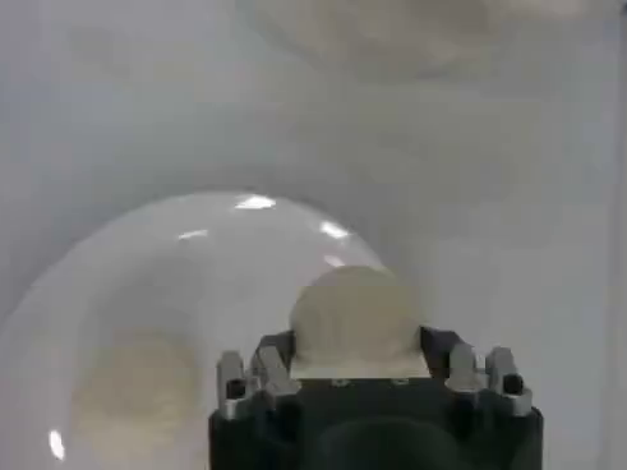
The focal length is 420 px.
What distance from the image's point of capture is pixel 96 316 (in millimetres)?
298

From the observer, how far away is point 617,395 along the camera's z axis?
1.297 ft

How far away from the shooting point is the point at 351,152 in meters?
0.357

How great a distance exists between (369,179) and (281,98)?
0.099m

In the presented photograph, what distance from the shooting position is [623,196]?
411 millimetres

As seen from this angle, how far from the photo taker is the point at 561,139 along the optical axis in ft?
1.326

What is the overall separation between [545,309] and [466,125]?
0.194 metres

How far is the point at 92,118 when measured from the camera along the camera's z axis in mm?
315

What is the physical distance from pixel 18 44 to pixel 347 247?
10.94 inches

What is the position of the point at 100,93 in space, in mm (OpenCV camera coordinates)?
(-157, -104, 317)

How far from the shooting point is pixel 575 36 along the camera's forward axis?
41.6 centimetres

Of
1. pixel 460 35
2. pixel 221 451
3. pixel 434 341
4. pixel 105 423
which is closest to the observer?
pixel 221 451

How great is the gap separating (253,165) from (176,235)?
0.268 ft

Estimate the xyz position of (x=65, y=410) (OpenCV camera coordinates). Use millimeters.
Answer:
(-170, 120, 292)

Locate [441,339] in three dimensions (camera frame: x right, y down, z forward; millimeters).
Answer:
(54, 44, 173)

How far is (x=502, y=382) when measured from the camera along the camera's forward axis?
130 mm

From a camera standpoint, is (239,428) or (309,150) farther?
(309,150)

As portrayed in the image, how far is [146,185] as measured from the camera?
1.051 ft

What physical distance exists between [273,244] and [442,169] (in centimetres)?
17.0

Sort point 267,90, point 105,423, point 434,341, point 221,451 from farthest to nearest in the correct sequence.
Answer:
point 267,90 → point 105,423 → point 434,341 → point 221,451

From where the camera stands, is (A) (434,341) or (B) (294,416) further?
(A) (434,341)

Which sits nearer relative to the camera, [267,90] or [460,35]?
[267,90]

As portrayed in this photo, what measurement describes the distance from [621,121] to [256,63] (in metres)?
0.383
